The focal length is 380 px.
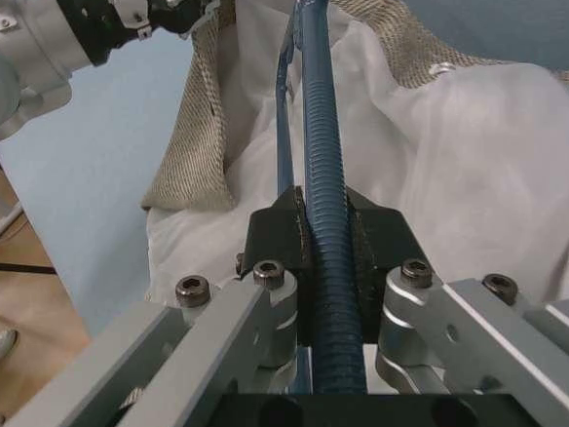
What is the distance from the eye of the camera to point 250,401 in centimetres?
6.5

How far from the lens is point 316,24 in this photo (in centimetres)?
20.3

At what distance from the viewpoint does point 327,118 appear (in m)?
0.16

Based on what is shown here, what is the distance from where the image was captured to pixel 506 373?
0.07 m

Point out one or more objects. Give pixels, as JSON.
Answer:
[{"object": "hanger", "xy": [321, 139]}]

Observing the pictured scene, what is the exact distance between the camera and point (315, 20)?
20.5 centimetres

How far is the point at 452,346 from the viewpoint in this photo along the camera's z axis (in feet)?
0.27

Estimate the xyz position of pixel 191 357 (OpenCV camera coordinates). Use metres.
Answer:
(-0.017, 0.026, 0.068)

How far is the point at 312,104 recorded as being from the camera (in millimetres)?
170

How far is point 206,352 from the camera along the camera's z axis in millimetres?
69
